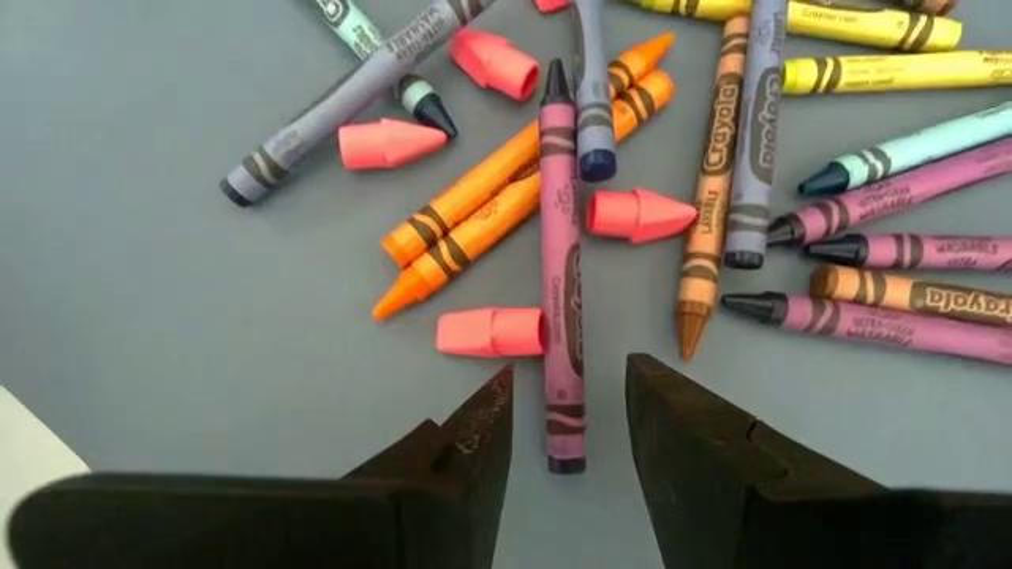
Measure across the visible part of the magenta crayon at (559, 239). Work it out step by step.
Physical size ≈ 9.5 cm
Opposite edges: (555, 59), (566, 473)
Size in the image = √((566 − 555)² + (473 − 59)²) = 414 px
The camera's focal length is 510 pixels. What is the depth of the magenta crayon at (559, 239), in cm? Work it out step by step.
Depth = focal length × physical size ÷ size in the image = 510 × 9.5 ÷ 414 = 11.7 cm
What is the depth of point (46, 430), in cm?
11.3
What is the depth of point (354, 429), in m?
0.115
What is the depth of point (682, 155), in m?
0.130
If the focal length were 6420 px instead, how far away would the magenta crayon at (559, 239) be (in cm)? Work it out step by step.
Depth = focal length × physical size ÷ size in the image = 6420 × 9.5 ÷ 414 = 147.3 cm
